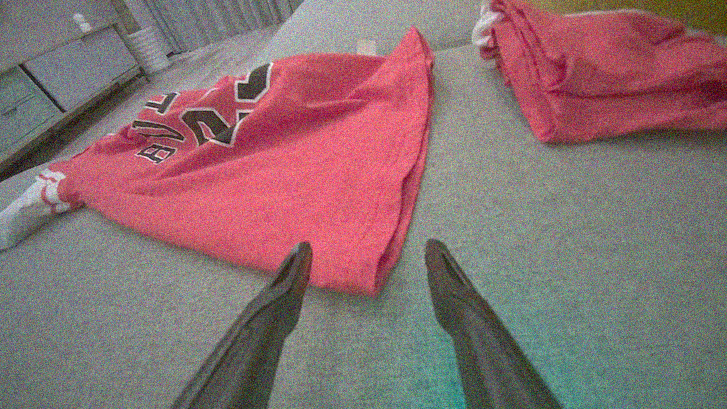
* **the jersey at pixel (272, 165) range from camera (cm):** 19.7
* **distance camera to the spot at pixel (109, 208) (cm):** 19.9
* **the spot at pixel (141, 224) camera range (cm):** 18.0
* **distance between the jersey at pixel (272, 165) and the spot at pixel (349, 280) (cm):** 11.6
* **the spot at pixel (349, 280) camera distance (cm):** 12.2
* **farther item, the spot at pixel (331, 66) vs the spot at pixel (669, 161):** spot at pixel (331, 66)
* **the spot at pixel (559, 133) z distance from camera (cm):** 15.5
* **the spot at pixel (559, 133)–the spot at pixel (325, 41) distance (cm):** 51.4
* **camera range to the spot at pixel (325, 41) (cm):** 52.9
